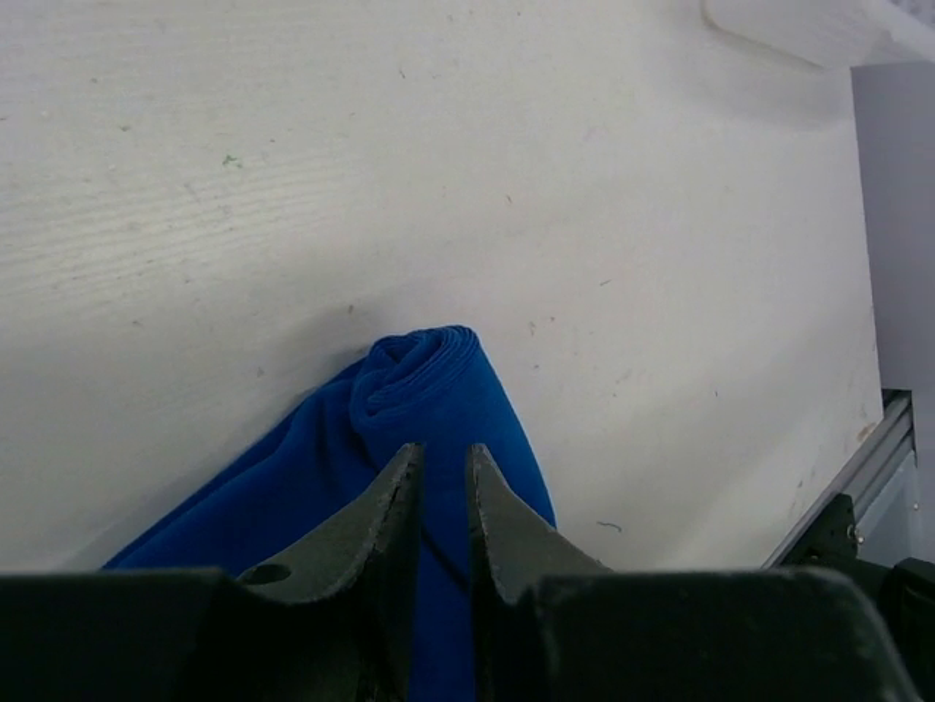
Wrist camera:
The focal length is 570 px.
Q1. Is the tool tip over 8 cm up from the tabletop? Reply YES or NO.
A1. YES

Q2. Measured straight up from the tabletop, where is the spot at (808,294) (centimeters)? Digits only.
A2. 0.0

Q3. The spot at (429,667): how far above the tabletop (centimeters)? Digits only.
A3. 2.1

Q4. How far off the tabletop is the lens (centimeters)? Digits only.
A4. 21.8

